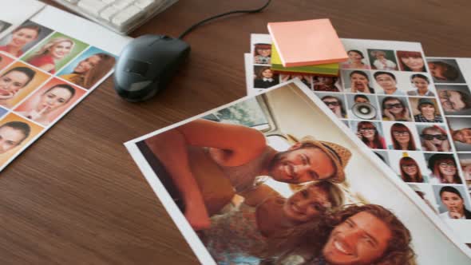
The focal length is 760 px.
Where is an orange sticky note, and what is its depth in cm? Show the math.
Pixel: (307, 42)
Endpoints: (271, 37), (344, 49)
Apparent size = √((344 - 271)² + (49 - 37)²) = 74 px
Physical size ≈ 8.5 cm
Distance from the camera = focal length · physical size / apparent size = 760 · 8.5 / 74 = 87.3 cm
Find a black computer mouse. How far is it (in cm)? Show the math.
Pixel: (148, 65)
Endpoints: (116, 91), (180, 39)
Apparent size = √((180 - 116)² + (91 - 39)²) = 82 px
Physical size ≈ 8.9 cm
Distance from the camera = focal length · physical size / apparent size = 760 · 8.9 / 82 = 82.5 cm
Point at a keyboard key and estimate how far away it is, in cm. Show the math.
Pixel: (126, 16)
Endpoints: (112, 23), (139, 9)
Apparent size = √((139 - 112)² + (23 - 9)²) = 30 px
Physical size ≈ 3.5 cm
Distance from the camera = focal length · physical size / apparent size = 760 · 3.5 / 30 = 88.7 cm
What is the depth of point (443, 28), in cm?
95.1
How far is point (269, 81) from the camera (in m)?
0.862
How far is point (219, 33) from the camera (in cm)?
91.8
